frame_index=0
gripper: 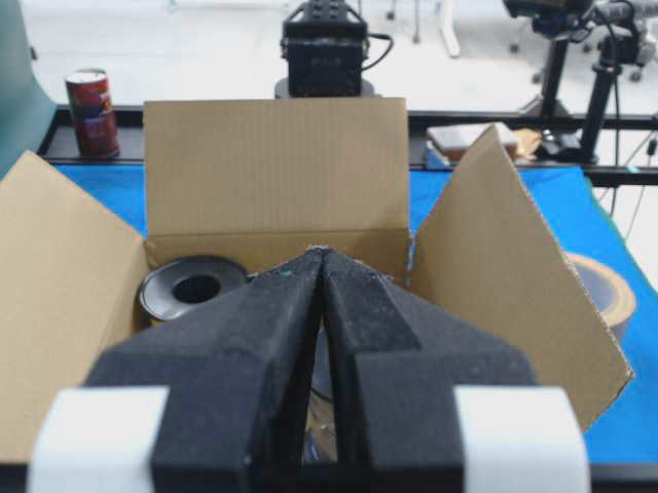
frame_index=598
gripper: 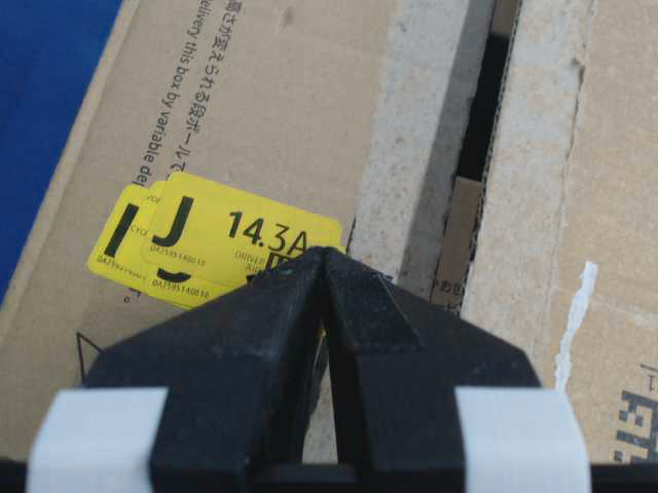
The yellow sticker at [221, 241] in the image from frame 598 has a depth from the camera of 19.1 centimeters.
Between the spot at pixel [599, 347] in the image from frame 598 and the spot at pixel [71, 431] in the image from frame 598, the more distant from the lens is the spot at pixel [599, 347] in the image from frame 598.
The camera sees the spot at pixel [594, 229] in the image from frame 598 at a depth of 20.5 centimeters.
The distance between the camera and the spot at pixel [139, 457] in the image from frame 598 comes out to 6.4 centimeters.
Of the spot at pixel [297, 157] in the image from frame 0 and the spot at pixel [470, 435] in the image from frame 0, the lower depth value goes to the spot at pixel [470, 435] in the image from frame 0.
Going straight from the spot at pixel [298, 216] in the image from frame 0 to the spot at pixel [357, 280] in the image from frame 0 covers 38.6 centimeters.
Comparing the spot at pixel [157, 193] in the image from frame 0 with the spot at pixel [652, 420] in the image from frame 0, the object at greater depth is the spot at pixel [157, 193] in the image from frame 0.
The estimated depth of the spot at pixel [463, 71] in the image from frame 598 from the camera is 21.2 centimeters.
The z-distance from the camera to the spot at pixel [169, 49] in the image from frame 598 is 20.2 centimeters.
